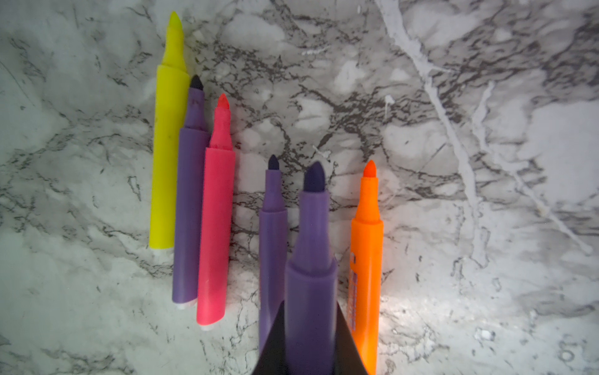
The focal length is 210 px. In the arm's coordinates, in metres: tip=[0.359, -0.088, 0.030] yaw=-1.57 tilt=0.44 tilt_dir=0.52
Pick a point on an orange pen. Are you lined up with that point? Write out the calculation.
Orange pen: pixel (367, 223)
Going straight down, the gripper lands at: (315, 283)
Gap right in the image ~ 0.026 m
Gap up in the image ~ 0.036 m
Image right, in the arm's axes = (cos(yaw), sin(yaw)) = (cos(-1.57), sin(-1.57)) = (0.001, -1.000)
Image up, in the arm's axes = (-sin(yaw), cos(yaw)) = (1.000, 0.001)
Move = gap right * image right + gap up * image up = 0.026 * (0.001, -1.000) + 0.036 * (1.000, 0.001) = (0.036, -0.026) m
Goal = tip + move = (0.359, -0.088) + (0.036, -0.026) = (0.395, -0.114) m
Distance to move = sqrt(0.036**2 + (-0.026)**2) = 0.044 m
Lined up (within 0.02 m)? 0.044 >= 0.02, so no
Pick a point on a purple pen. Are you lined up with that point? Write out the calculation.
Purple pen: pixel (310, 337)
Going straight down, the gripper lands at: (315, 283)
Gap right in the image ~ 0.009 m (as if seen from straight overhead; perspective puts the point's pixel left of the landing spot)
Gap up in the image ~ 0.016 m (as if seen from straight overhead; perspective puts the point's pixel below the landing spot)
Image right, in the arm's axes = (cos(yaw), sin(yaw)) = (cos(-1.57), sin(-1.57)) = (0.001, -1.000)
Image up, in the arm's axes = (-sin(yaw), cos(yaw)) = (1.000, 0.001)
Move = gap right * image right + gap up * image up = 0.009 * (0.001, -1.000) + 0.016 * (1.000, 0.001) = (0.016, -0.009) m
Goal = tip + move = (0.359, -0.088) + (0.016, -0.009) = (0.375, -0.097) m
Distance to move = sqrt(0.016**2 + (-0.009)**2) = 0.018 m
Lined up (within 0.02 m)? 0.018 < 0.02, so yes
